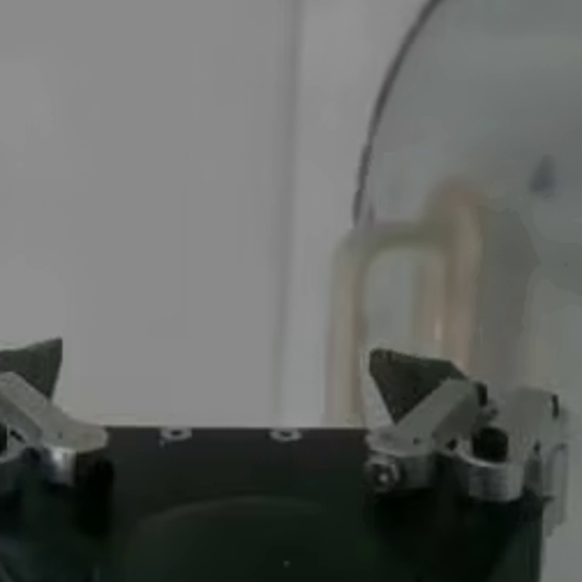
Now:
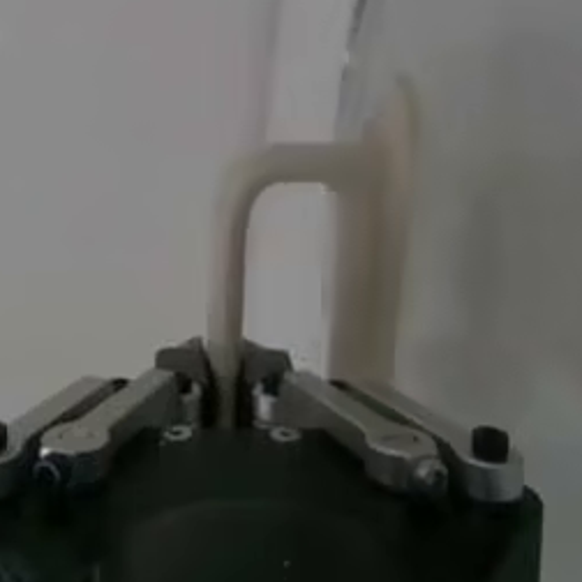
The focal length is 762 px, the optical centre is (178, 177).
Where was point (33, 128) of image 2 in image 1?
[68, 276]
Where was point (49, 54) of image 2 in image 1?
[80, 213]
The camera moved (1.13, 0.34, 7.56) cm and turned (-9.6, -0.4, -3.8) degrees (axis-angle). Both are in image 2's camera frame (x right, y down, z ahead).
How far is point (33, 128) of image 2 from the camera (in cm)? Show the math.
Match in image 1: (68, 276)
Lens distortion: small
Without the rotation = (68, 276) rotated by (9.6, 0.4, 3.8) degrees = (72, 141)
Disparity in x = 72 − 33 = 39 px
Pixels from centre = 72 − 178 = -106 px
Depth = (focal length × move right − pixels from centre × move ahead) ÷ disparity = (762 × 1.13 − (-106) × 7.56) ÷ 39 = (861.06 − (-801.36)) ÷ 39 = 1662.42 ÷ 39 = 42.6 cm
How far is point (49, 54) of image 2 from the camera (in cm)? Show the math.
Match in image 1: (80, 213)
Lens distortion: small
Without the rotation = (80, 213) rotated by (9.6, 0.4, 3.8) degrees = (87, 79)
Disparity in x = 87 − 49 = 38 px
Pixels from centre = 87 − 178 = -91 px
Depth = (focal length × move right − pixels from centre × move ahead) ÷ disparity = (762 × 1.13 − (-91) × 7.56) ÷ 38 = (861.06 − (-687.96)) ÷ 38 = 1549.02 ÷ 38 = 40.8 cm
